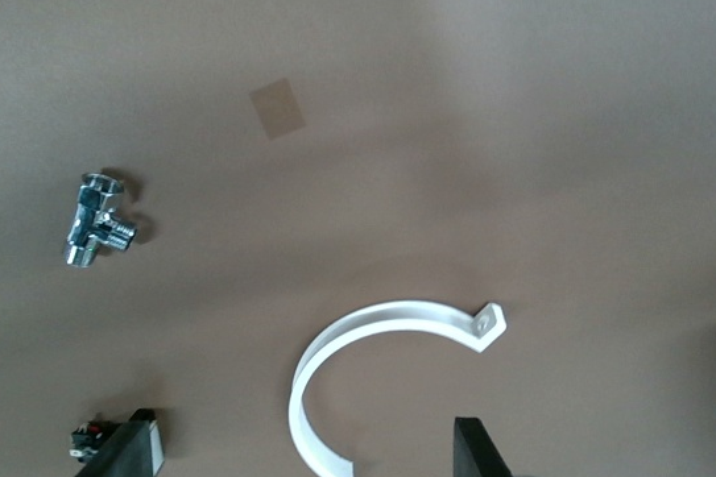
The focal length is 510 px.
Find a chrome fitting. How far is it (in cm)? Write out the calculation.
Pixel: (95, 220)
Opposite edges: (75, 216), (136, 232)
Apparent size = sqrt((136 - 75)^2 + (232 - 216)^2) = 63 px
Physical size ≈ 3.6 cm
Distance = focal length * physical size / apparent size = 510 * 3.6 / 63 = 29.1 cm
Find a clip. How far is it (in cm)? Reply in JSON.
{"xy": [373, 316], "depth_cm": 34.0}
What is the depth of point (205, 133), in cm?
30.3
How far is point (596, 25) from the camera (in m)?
0.281
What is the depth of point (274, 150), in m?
0.307
